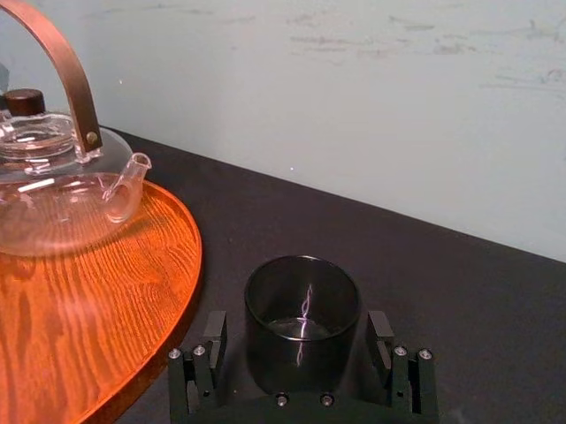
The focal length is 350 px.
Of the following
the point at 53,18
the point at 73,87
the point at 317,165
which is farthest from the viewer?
the point at 53,18

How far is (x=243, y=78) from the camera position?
0.412 meters

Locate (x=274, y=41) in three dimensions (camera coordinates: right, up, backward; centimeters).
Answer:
(-1.1, 19.0, -37.3)

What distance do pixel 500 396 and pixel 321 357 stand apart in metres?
0.123

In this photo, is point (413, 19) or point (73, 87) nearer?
point (73, 87)

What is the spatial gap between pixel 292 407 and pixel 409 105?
0.306m

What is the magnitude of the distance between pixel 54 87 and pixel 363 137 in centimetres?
54.5

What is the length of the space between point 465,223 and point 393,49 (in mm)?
192

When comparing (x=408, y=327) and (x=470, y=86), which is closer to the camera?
(x=408, y=327)

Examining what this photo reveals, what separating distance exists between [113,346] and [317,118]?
0.296 meters

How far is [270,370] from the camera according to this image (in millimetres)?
194

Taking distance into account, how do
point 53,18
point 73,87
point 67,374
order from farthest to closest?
1. point 53,18
2. point 73,87
3. point 67,374

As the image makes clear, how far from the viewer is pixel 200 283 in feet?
0.892

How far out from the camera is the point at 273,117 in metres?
0.416

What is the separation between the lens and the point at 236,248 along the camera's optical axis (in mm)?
321

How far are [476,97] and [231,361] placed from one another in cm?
30.1

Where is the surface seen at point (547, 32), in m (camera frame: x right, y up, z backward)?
(0.204, 0.144, -0.268)

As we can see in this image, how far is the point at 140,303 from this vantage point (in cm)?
25.5

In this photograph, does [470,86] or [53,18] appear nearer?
[470,86]

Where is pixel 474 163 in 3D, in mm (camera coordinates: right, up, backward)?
(184, 52, -336)

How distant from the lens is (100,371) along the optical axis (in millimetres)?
208

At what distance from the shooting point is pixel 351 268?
1.005ft

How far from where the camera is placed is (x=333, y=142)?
0.395 metres
